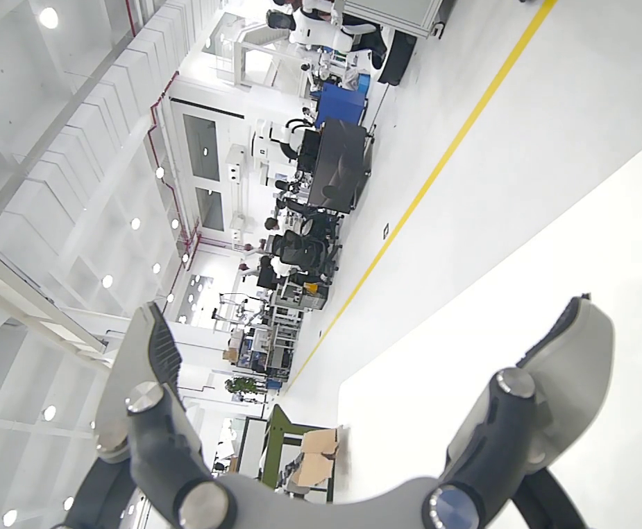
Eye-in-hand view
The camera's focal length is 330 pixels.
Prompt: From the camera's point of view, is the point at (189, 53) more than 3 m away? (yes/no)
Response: yes

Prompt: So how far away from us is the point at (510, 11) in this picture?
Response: ~1.66 m

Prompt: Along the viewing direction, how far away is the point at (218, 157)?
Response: ~6.58 m

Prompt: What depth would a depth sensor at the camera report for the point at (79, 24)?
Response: ~4.44 m

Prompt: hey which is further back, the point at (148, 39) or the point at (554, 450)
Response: the point at (148, 39)

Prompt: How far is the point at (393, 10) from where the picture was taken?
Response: ~2.70 m

